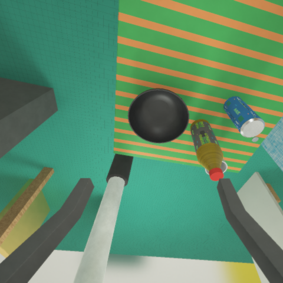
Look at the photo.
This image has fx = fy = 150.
Question: I'm aiming for the can at <243, 117>: left or right from here?
Answer: right

Question: How far left or right of the fingertips is the bottle at <207, 148>, in centimeters?
Answer: 10.9 cm to the right

Question: Along the approach direction, how far must the gripper still advance to reach the bottle at <207, 148>, in centimeters?
Answer: 21.2 cm

